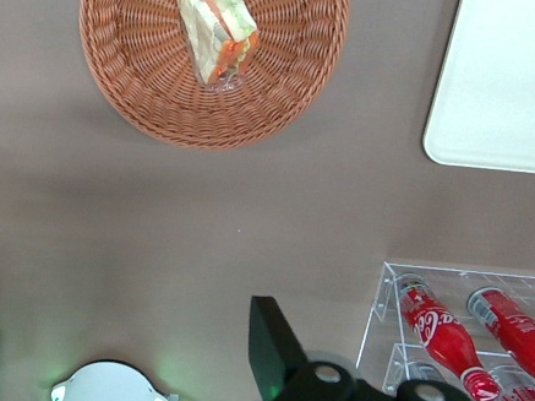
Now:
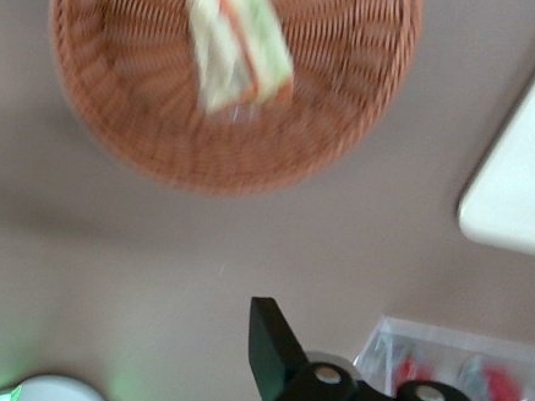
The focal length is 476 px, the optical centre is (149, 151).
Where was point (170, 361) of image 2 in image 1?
[207, 330]
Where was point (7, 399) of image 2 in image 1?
[64, 388]
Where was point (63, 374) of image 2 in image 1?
[112, 360]
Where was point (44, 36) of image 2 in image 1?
[74, 49]
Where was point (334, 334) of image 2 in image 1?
[347, 282]
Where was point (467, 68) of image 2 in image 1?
[400, 28]
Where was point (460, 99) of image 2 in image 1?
[402, 54]
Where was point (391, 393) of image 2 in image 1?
[403, 322]
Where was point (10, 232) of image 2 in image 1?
[57, 220]
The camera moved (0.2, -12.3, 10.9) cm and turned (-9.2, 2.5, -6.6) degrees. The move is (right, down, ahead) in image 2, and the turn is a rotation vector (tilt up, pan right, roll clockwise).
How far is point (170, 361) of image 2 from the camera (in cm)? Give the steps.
In image 1: (207, 330)
Lens distortion: small
With the camera's turn undone = (207, 330) rotated by (9.2, -2.5, 6.6) degrees = (168, 251)
Shift in y = 251 - 361 = -110 px
Pixels from centre = 251 - 151 = 100 px
Depth = (focal length × move down - pixels from centre × move ahead) / shift = (476 × (-12.3) - 100 × 10.9) / (-110) = (-5854.8 - 1090) / (-110) = -6944.8 / (-110) = 63.1 cm
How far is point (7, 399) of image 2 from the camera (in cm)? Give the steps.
In image 1: (64, 388)
Lens distortion: small
With the camera's turn undone = (64, 388) rotated by (9.2, -2.5, 6.6) degrees = (27, 289)
Shift in y = 289 - 399 = -110 px
Pixels from centre = 289 - 151 = 138 px
Depth = (focal length × move down - pixels from centre × move ahead) / shift = (476 × (-12.3) - 138 × 10.9) / (-110) = (-5854.8 - 1504.2) / (-110) = -7359 / (-110) = 66.9 cm
